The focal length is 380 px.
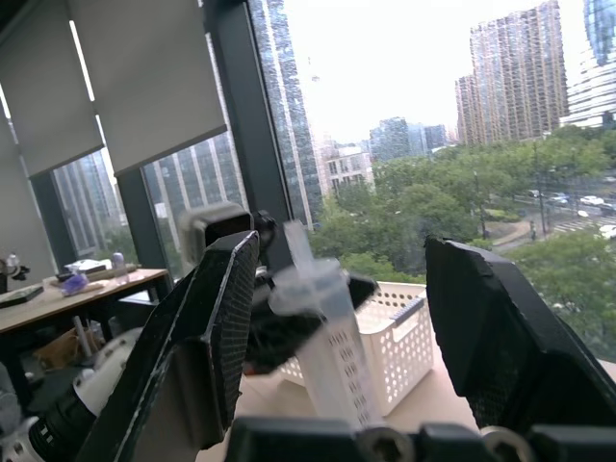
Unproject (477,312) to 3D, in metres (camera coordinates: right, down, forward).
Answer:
(0.034, 0.015, 0.074)

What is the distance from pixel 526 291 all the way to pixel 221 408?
0.06m

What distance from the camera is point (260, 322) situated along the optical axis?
0.694ft

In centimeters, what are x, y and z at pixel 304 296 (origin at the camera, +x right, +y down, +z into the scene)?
(0.1, 3.4, 20.6)

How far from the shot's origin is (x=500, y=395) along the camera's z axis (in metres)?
0.07

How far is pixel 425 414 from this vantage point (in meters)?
0.44

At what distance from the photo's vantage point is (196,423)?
0.07 meters

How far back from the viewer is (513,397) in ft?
0.21

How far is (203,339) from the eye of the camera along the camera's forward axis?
0.199ft

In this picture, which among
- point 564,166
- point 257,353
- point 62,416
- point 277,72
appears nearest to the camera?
point 257,353

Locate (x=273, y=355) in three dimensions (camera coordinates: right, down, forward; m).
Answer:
(-0.015, 0.065, 0.205)

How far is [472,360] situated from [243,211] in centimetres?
18.7

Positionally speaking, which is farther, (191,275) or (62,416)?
(62,416)

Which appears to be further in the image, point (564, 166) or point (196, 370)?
point (564, 166)

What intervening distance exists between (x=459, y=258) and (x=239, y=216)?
174 millimetres

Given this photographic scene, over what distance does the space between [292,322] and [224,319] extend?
0.14 meters

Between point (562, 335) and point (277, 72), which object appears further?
point (277, 72)

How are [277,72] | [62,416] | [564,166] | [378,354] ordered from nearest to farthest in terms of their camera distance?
1. [62,416]
2. [378,354]
3. [564,166]
4. [277,72]

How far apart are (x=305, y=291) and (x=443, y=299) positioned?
12.0 cm

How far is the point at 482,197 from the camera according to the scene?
107.2 cm

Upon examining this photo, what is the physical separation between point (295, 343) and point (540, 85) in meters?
1.00

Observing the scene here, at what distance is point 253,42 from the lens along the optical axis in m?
1.40

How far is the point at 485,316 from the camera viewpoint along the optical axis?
71 millimetres
